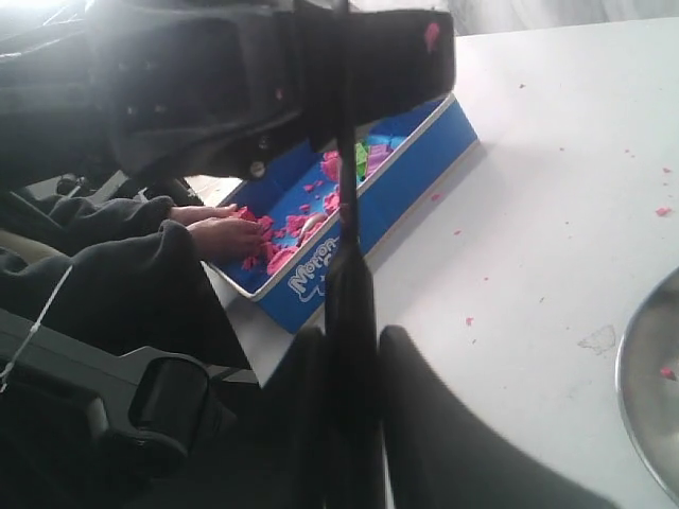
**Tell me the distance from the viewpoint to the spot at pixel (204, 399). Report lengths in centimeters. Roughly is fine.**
about 51 cm

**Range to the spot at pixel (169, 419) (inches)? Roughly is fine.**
about 18 in

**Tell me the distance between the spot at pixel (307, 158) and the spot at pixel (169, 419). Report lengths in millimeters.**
about 743 mm

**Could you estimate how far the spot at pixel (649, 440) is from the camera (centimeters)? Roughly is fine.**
about 37 cm

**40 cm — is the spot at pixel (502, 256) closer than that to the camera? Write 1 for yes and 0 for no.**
0

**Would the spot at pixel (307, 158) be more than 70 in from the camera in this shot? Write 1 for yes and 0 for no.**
0

